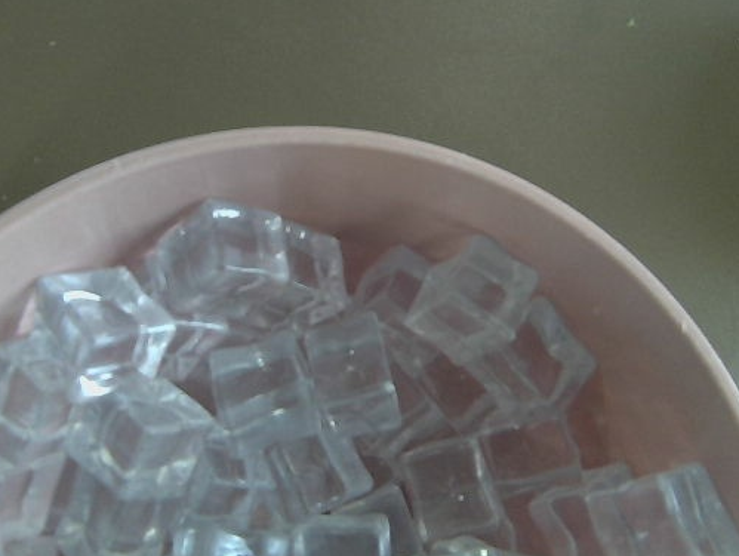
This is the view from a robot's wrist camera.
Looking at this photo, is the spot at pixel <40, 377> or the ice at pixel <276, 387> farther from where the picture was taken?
The ice at pixel <276, 387> is further.
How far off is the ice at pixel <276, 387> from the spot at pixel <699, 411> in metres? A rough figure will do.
Around 0.10 m, point to point.
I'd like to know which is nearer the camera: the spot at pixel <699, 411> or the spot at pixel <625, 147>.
The spot at pixel <699, 411>, it seems.
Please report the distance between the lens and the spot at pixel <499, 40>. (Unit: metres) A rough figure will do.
Somewhere near 0.25 m.
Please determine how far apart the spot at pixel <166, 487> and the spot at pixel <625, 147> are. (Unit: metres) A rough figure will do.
Best guess: 0.20 m.
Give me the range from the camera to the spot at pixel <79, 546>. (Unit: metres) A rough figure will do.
Roughly 0.17 m from the viewpoint.
